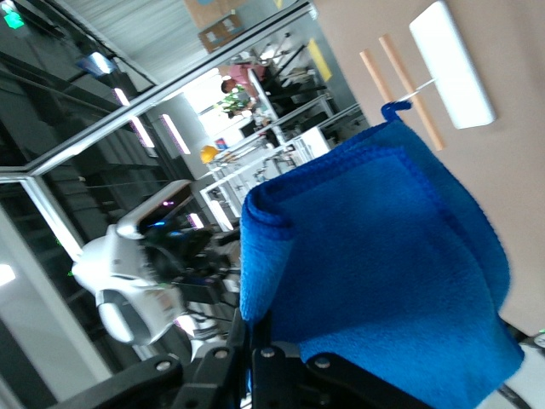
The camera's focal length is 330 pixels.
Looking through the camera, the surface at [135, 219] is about 311mm away.
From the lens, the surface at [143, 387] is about 98mm away.
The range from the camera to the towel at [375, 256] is 161mm.
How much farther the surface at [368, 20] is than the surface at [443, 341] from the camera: 602mm.
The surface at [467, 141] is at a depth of 613mm.
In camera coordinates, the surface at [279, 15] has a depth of 1034mm.
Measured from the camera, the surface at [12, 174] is 1017mm away.
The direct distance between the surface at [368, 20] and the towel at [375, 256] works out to 764mm.
